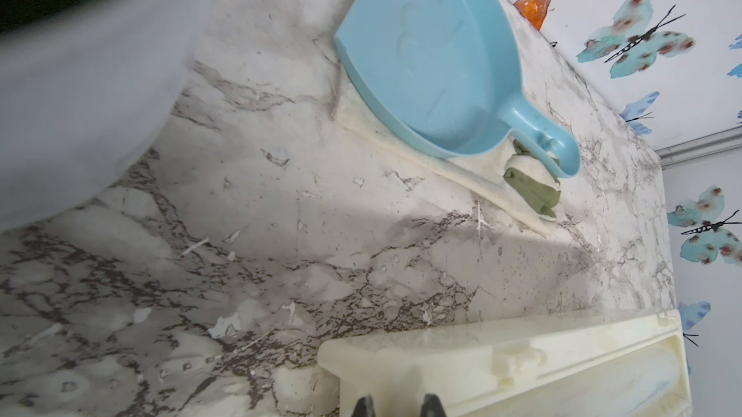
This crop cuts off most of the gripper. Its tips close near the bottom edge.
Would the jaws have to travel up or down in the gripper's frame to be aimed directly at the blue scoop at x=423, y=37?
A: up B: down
A
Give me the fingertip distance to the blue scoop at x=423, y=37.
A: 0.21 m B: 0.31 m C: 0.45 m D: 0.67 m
A
